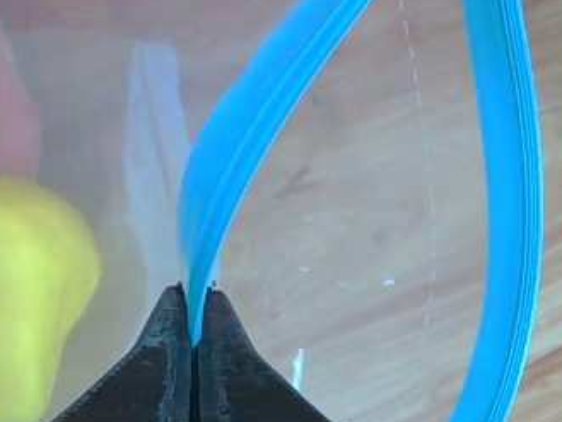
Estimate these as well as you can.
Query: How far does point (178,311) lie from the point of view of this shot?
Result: 12.8 cm
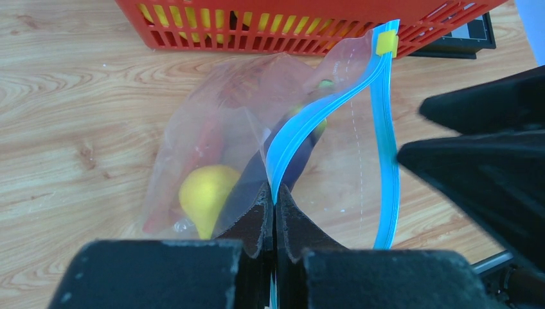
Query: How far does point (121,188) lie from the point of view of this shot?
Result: 32.9 cm
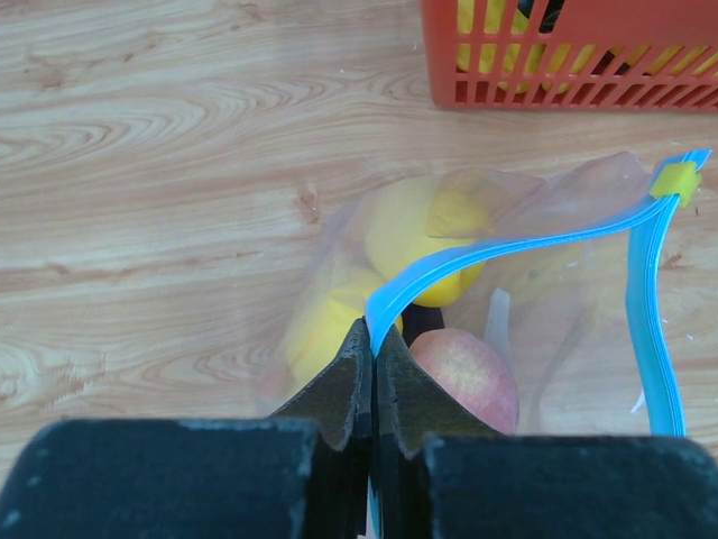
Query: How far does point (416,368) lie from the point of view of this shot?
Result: 10.4 cm
